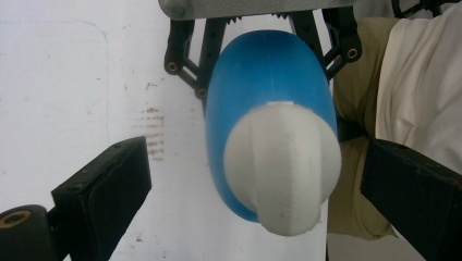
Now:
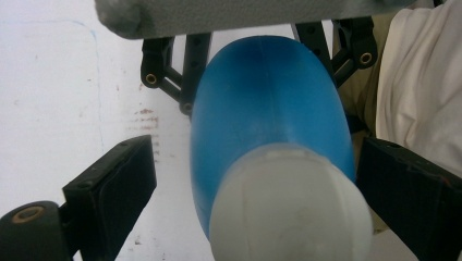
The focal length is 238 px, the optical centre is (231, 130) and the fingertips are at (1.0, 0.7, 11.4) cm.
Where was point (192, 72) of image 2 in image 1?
[207, 61]
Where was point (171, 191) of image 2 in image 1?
[173, 189]
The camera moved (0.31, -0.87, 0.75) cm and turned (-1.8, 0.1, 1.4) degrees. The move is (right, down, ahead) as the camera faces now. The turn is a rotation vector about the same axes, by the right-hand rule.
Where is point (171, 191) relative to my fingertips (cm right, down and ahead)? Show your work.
In image 1: (173, 189)
Lens distortion: small
Without the rotation = (173, 189) rotated by (1.8, -0.1, -1.4) degrees = (174, 183)
Parallax in y = 183 - 191 = -8 px, too small to triangulate
Estimated depth ≈ 31.5 cm
Right of the camera = (x - centre x) × depth / focal length = (171 - 231) × 31.5 / 238 = -7.9 cm
Down from the camera = (y - centre y) × depth / focal length = (191 - 130) × 31.5 / 238 = 8.1 cm
Offset = (right, down, depth) - fingertips = (-7.9, 8.1, 31.5) - (1.0, 0.7, 11.4) = (-8.9, 7.4, 20.1) cm
Between the fingers? no
